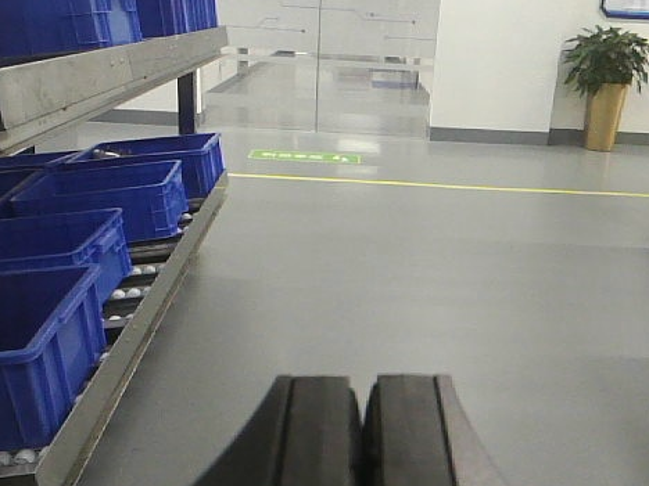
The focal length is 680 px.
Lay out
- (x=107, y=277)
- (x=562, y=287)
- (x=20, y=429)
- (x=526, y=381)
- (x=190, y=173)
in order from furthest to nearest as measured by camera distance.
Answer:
1. (x=562, y=287)
2. (x=190, y=173)
3. (x=526, y=381)
4. (x=107, y=277)
5. (x=20, y=429)

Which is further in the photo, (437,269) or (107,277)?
(437,269)

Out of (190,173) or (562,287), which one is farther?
(562,287)

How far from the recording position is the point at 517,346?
7.115 feet

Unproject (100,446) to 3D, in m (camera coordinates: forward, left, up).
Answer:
(1.632, 0.521, -0.476)

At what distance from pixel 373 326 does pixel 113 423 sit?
888 millimetres

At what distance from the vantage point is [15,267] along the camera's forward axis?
1413mm

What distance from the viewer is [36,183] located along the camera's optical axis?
215.4cm

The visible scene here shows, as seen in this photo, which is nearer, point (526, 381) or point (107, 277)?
point (107, 277)

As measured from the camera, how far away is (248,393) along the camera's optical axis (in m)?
1.858

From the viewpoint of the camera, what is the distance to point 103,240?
156.5 cm

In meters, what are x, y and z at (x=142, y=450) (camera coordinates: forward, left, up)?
(1.624, 0.423, -0.485)

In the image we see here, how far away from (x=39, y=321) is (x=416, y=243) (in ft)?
6.499

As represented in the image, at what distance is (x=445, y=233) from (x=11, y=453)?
7.937 ft

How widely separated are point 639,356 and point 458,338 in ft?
1.868

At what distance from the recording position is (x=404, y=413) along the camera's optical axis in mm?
103

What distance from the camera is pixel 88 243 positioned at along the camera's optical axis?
4.922 ft

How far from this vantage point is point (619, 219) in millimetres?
3540

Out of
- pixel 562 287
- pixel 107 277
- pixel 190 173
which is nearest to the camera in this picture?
pixel 107 277

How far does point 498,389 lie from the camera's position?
192.2 cm

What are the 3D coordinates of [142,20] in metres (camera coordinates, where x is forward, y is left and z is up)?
(1.787, 0.475, 0.585)

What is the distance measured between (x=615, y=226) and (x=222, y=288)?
2.067 metres

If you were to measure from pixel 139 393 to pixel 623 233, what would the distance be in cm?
249.2
